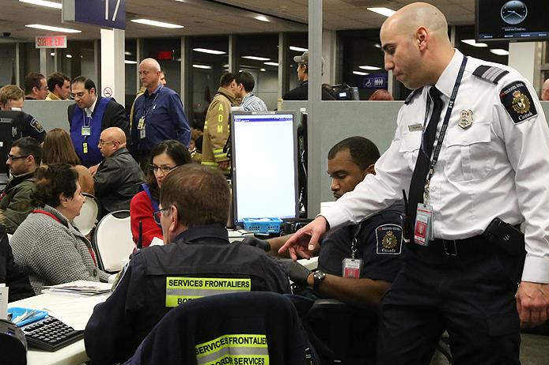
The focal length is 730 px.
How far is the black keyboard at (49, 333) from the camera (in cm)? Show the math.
Edge pixels: (22, 328), (83, 332)
Actual size ~ 17.3 cm
Size in the image = sqrt((83 - 22)**2 + (332 - 328)**2) = 61 px
Distance from the camera = focal length * actual size / size in the image = 730 * 17.3 / 61 = 207.0 cm
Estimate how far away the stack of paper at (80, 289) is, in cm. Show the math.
Edge pixels: (44, 286), (111, 290)
Actual size ~ 25.0 cm
Size in the image = sqrt((111 - 44)**2 + (290 - 286)**2) = 67 px
Distance from the camera = focal length * actual size / size in the image = 730 * 25.0 / 67 = 272.4 cm
